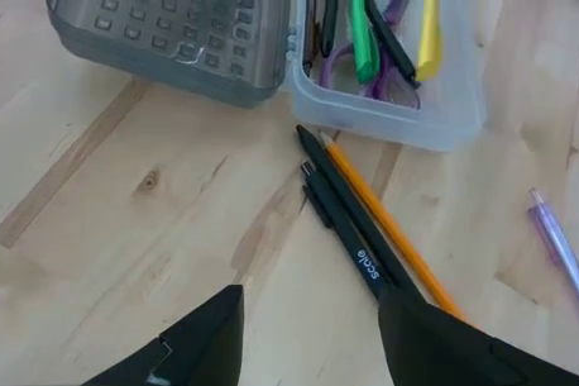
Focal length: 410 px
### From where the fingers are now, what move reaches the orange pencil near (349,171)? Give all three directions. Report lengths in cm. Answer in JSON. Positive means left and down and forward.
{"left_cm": -4, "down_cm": 0, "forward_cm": 17}

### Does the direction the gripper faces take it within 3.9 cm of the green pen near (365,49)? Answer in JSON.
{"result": false}

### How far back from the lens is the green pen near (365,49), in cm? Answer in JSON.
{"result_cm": 29}

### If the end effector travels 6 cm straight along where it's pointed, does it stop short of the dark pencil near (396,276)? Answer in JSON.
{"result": true}

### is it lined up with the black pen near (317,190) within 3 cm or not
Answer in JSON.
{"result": true}

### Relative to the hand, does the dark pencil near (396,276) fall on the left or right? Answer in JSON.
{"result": "right"}

